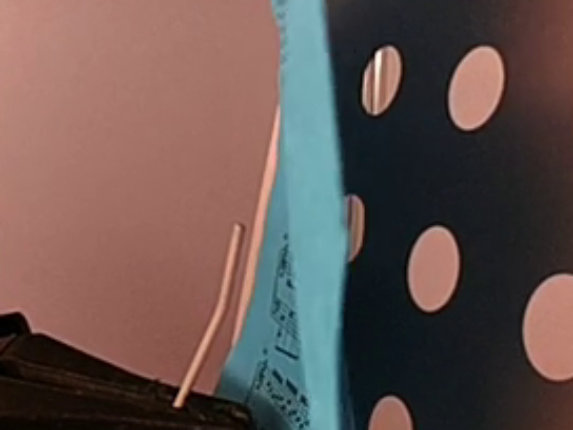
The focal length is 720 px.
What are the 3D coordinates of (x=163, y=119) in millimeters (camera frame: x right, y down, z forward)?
(-128, -98, 728)

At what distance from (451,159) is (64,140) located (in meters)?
0.584

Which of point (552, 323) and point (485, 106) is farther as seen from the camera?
point (485, 106)

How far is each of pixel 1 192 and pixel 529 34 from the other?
2.012 ft

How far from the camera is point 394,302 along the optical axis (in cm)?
17.3

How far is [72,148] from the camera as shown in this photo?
0.686 m

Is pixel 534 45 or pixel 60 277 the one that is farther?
pixel 60 277

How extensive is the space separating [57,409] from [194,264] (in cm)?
58.8

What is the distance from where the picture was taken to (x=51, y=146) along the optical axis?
2.213 ft

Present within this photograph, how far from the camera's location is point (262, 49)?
0.769 metres

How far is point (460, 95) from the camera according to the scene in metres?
0.159

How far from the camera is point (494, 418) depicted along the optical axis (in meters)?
0.135

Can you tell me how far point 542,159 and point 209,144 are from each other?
643 millimetres

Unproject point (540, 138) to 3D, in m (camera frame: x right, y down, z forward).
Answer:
(0.049, -0.015, 0.133)

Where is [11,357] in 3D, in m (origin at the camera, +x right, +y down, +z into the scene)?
(-0.084, 0.043, 0.205)

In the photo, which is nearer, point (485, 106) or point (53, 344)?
point (485, 106)

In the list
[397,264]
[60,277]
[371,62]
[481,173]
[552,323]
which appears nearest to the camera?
[552,323]

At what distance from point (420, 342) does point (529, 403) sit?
0.039 m

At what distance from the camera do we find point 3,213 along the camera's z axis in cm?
66.2

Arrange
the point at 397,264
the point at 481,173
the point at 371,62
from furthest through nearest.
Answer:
the point at 371,62
the point at 397,264
the point at 481,173

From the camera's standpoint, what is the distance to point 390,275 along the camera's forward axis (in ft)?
0.578

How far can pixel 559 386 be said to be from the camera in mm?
120

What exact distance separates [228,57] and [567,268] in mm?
663
